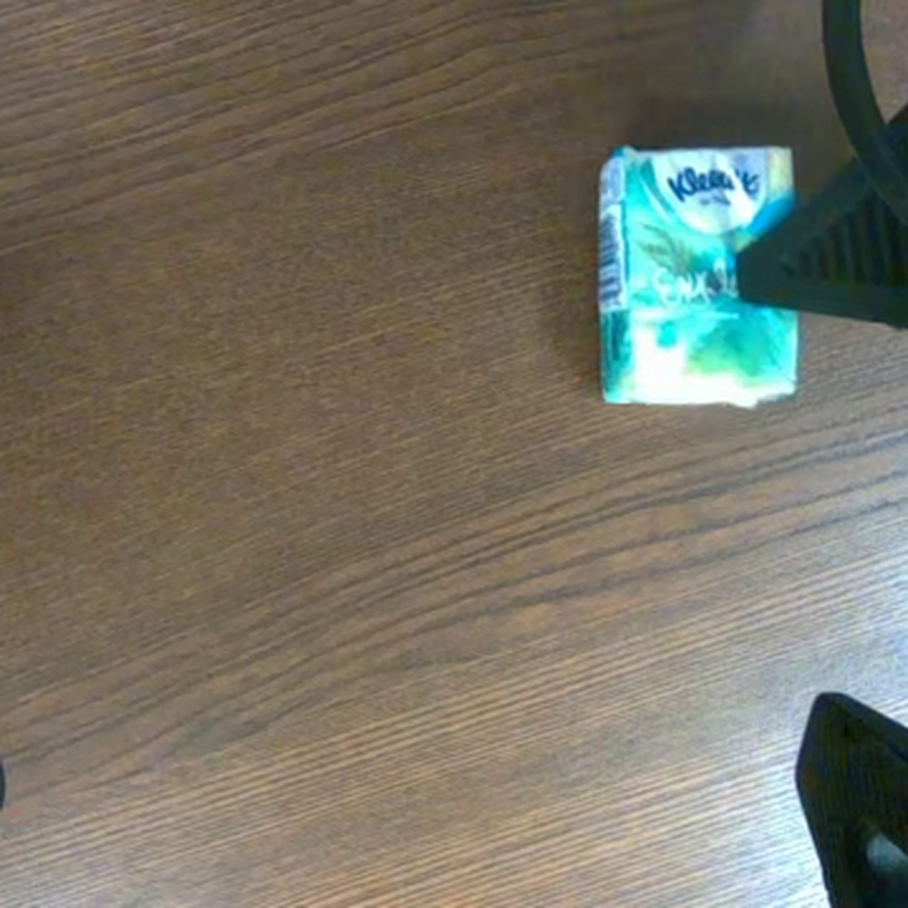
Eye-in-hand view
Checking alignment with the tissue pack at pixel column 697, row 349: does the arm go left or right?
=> right
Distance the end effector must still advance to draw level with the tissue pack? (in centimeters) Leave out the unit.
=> 16
